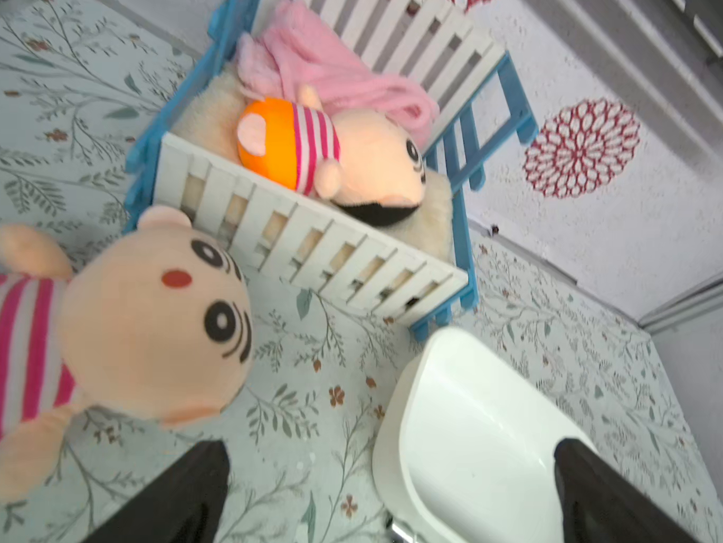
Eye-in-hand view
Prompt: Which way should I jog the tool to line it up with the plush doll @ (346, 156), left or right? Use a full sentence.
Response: To line up with the plush doll @ (346, 156), the gripper must shift left.

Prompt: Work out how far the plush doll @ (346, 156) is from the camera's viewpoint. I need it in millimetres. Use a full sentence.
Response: The range from the camera to the plush doll @ (346, 156) is 298 mm.

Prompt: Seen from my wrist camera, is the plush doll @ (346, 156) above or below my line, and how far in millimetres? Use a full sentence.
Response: Measured in the wrist cam image, the plush doll @ (346, 156)'s vertical distance from the end effector's aim line is 24 mm up.

